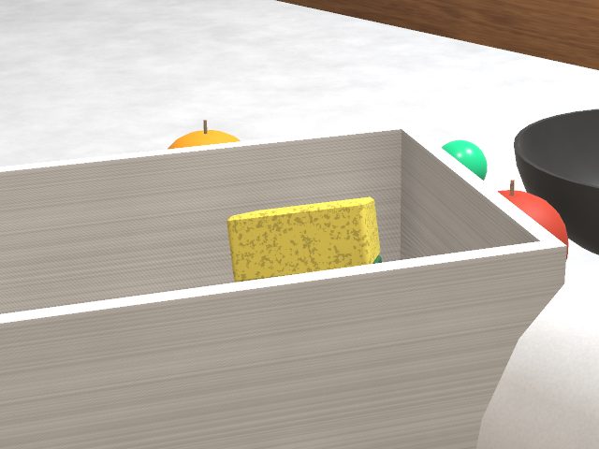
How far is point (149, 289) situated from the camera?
27.81 inches

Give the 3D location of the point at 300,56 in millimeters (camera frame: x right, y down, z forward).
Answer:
(2, -192, 1384)

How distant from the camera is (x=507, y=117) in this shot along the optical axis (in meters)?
1.14

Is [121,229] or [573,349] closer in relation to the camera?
[573,349]

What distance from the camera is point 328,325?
1.725 feet

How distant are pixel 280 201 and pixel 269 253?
0.459ft

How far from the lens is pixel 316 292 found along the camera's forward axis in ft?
1.70

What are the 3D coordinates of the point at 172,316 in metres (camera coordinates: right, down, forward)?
(-0.053, 0.038, 0.504)

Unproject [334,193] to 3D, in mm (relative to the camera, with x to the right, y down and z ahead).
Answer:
(21, -19, 717)

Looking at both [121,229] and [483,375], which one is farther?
[121,229]

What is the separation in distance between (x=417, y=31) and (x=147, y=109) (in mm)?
437

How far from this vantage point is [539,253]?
1.780 ft

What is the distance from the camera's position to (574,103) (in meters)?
1.18

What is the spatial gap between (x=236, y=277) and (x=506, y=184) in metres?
0.45

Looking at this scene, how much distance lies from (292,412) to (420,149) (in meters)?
0.21

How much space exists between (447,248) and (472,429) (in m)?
0.13

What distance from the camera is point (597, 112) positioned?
0.91m

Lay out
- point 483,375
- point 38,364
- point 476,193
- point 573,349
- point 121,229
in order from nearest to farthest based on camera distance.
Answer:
point 573,349 → point 38,364 → point 483,375 → point 476,193 → point 121,229

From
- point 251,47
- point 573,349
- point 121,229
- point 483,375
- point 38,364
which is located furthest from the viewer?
point 251,47

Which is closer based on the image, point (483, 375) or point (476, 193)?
point (483, 375)

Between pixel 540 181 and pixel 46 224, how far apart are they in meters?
0.32

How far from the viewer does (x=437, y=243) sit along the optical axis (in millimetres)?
679

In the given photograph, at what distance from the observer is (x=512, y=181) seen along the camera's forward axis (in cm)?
75.2
